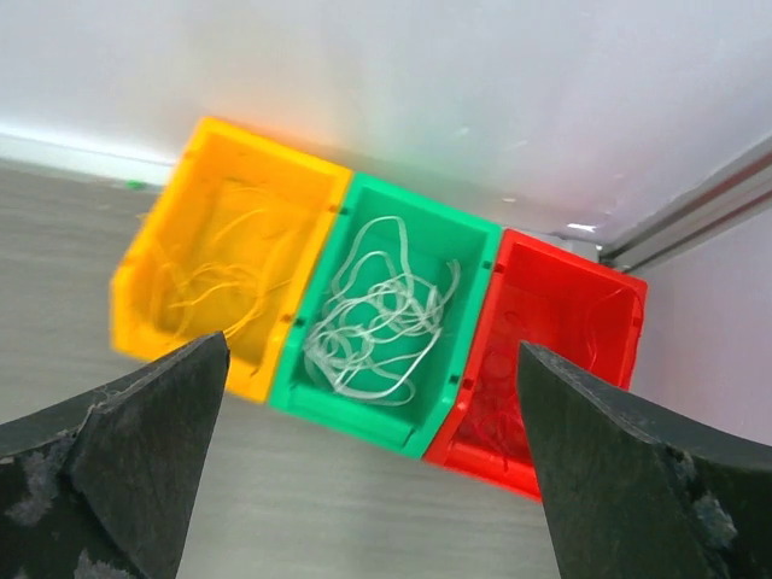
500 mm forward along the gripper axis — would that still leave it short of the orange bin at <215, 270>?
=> no
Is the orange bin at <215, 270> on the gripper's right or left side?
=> left
